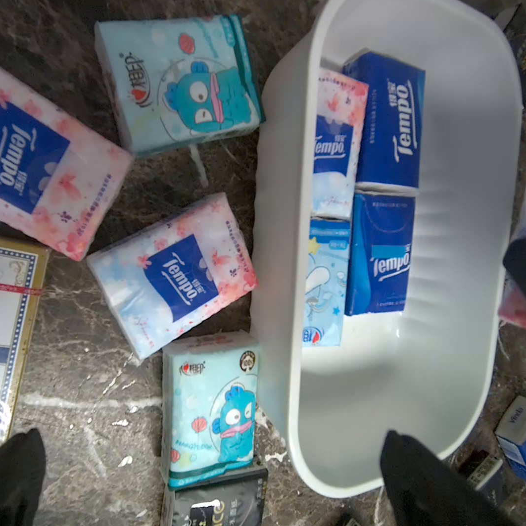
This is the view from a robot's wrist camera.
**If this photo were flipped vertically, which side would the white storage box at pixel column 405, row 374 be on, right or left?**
right

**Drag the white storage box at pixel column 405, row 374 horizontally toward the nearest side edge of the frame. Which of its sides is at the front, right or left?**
right

